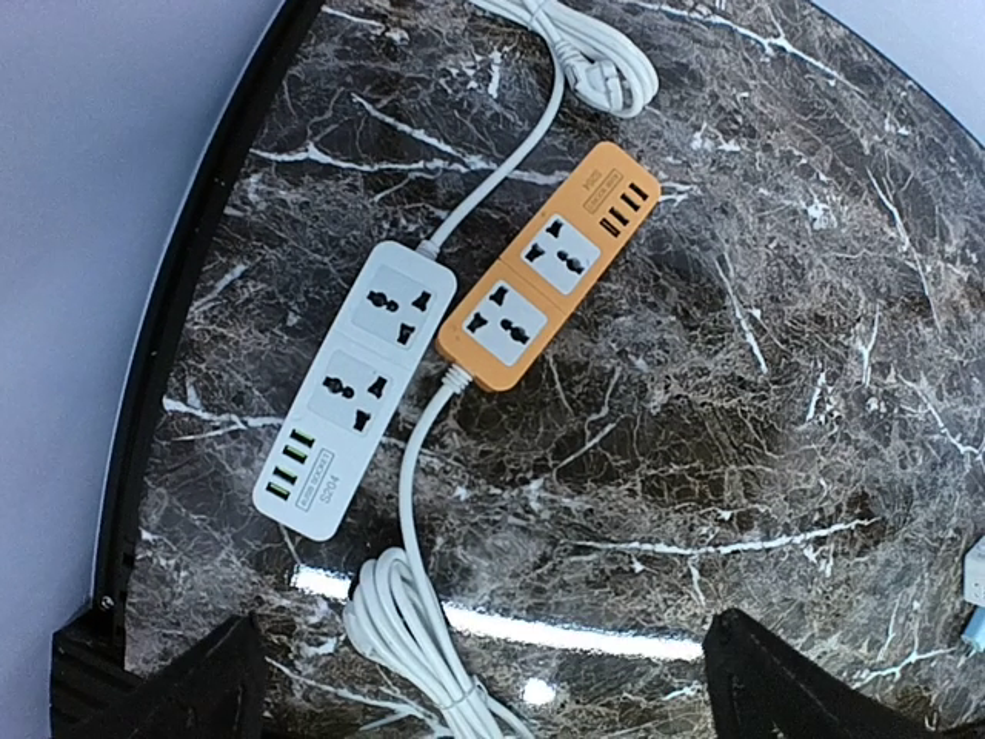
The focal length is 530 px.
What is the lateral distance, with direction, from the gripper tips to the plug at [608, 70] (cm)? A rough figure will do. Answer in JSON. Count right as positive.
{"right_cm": 7}
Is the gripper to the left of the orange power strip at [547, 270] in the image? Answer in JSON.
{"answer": true}
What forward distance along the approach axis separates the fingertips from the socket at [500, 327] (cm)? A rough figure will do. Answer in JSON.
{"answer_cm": 20}
